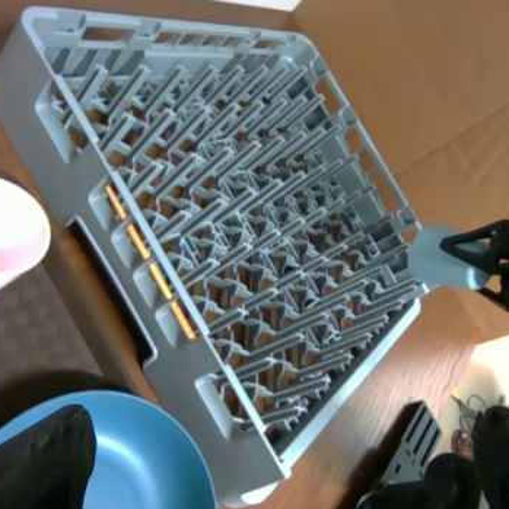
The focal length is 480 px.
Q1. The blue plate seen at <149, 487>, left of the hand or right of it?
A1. left

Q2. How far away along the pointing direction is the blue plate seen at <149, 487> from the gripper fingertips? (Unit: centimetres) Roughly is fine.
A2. 21 cm

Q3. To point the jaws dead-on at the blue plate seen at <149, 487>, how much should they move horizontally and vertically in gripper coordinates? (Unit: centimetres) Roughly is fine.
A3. 12 cm to the left, 28 cm down

